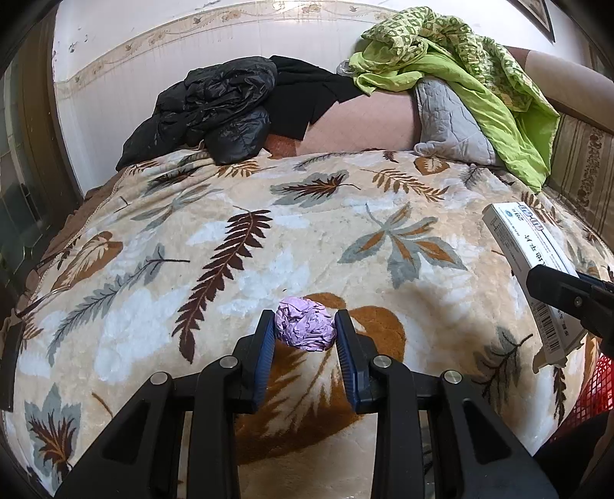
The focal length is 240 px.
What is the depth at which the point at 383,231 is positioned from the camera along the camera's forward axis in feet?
0.937

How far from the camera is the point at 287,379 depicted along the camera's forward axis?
0.148 m

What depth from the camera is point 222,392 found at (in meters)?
0.062

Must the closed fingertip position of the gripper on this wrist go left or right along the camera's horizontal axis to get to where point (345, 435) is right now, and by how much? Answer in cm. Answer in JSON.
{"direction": "right", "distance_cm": 2.5}

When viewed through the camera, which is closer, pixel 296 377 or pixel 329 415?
pixel 329 415

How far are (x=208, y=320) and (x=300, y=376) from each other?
0.312 feet

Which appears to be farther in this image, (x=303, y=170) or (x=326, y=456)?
(x=303, y=170)

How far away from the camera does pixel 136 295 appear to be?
20.2 cm

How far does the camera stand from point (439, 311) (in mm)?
186

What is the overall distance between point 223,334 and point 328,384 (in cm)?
9.3

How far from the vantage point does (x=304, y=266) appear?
0.246 m

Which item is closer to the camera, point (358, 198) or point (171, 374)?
point (171, 374)

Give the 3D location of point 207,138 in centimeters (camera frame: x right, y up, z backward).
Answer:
(-25.0, 29.6, -50.7)

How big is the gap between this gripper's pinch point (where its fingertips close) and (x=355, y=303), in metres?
0.086

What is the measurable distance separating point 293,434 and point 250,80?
0.681m

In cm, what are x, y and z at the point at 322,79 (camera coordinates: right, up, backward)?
(5.0, 53.0, -56.3)

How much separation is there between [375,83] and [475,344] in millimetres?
733

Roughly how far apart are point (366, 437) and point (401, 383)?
8.7 centimetres

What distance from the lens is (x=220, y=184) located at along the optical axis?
0.420 m

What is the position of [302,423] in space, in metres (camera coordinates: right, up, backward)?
(-0.002, -0.105, -0.122)

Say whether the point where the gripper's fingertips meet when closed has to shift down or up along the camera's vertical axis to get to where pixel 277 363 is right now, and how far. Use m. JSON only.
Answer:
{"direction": "down", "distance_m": 0.043}

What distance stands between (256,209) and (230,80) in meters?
0.437

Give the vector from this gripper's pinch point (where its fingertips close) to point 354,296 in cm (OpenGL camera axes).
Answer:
(4.5, -0.2, -8.0)

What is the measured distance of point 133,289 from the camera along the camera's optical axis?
0.682ft

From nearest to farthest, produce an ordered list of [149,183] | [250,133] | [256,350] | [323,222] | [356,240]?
[256,350]
[356,240]
[323,222]
[149,183]
[250,133]

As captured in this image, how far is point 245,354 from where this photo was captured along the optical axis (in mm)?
85

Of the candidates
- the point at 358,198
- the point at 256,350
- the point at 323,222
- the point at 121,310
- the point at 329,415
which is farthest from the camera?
the point at 358,198
